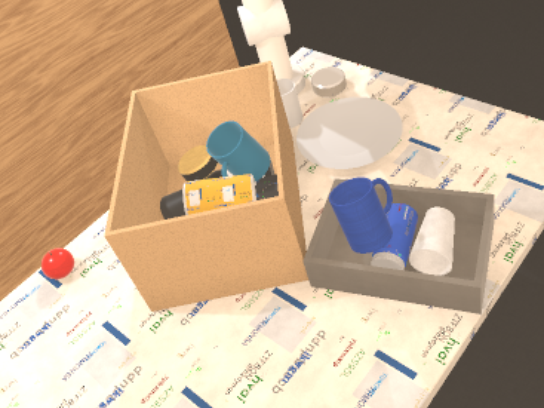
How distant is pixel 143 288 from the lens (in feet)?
3.837

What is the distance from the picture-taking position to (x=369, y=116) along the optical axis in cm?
144.1

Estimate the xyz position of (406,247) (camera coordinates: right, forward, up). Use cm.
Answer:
(23.8, 112.0, -7.4)

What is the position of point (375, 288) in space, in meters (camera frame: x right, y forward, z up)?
(0.180, 1.104, -0.143)

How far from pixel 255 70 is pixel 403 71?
1660mm

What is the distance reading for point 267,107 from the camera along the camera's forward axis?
1379mm

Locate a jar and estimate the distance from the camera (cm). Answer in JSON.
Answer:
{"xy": [399, 239], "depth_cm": 111.7}

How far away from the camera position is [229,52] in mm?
1965

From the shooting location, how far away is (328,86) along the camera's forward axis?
150.5 cm

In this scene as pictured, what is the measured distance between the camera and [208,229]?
106.7cm

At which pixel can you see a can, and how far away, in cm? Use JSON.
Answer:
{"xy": [218, 193], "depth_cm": 109.4}

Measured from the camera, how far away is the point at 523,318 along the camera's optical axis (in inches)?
74.38

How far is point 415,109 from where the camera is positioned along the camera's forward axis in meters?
1.429

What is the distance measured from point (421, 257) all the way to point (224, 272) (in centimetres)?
35.1

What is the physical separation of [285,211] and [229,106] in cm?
41.0

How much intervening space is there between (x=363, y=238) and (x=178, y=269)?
0.326m
